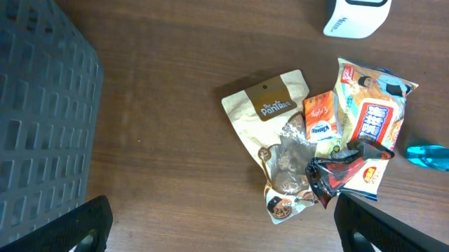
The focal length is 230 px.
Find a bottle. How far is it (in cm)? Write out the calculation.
Position in the image: (429, 156)
Edge pixels: (426, 167), (430, 145)
Span in the image = √((430 − 426)² + (167 − 145)²) = 22 px
True span ≈ 3.7 cm
Depth = focal length × true span / span in the image = 230 × 3.7 / 22 = 38.7 cm
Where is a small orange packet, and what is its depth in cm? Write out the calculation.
Position in the image: (323, 127)
Edge pixels: (319, 95), (325, 139)
Span in the image = √((325 − 319)² + (139 − 95)²) = 44 px
True span ≈ 7.3 cm
Depth = focal length × true span / span in the image = 230 × 7.3 / 44 = 38.2 cm
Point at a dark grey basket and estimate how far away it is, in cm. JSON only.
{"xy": [50, 66], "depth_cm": 25.1}
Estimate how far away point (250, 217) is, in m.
0.387
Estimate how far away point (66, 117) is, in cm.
29.5
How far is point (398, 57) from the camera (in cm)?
42.6
